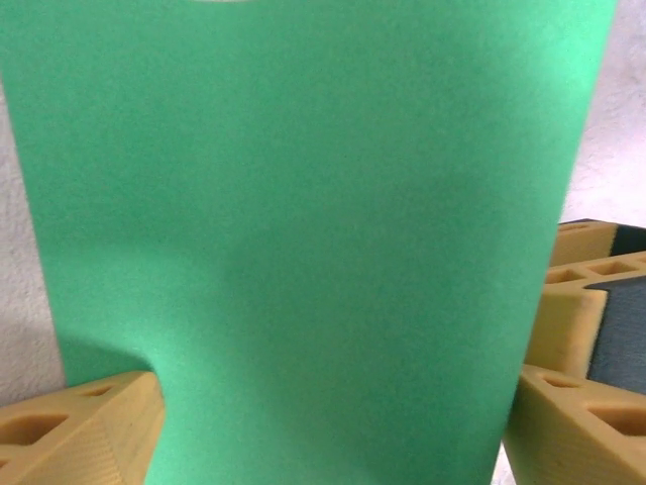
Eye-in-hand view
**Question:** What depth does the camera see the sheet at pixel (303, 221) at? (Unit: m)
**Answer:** 0.078

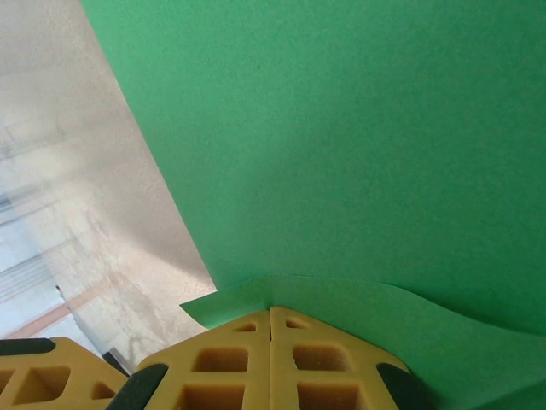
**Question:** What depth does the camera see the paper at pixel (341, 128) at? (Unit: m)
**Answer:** 0.054

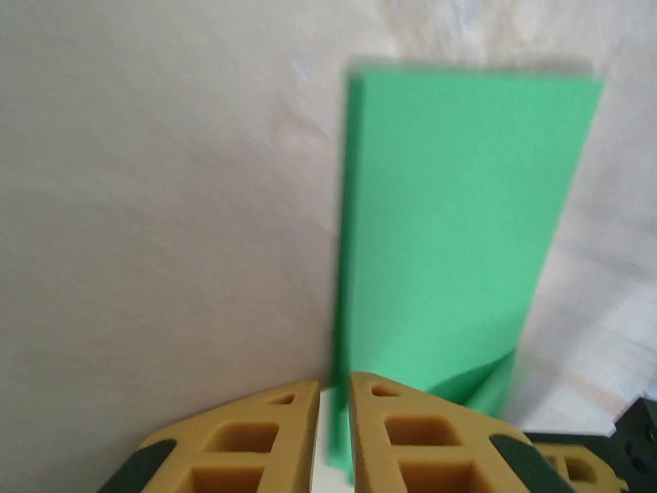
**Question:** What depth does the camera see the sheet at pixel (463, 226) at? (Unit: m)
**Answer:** 0.107

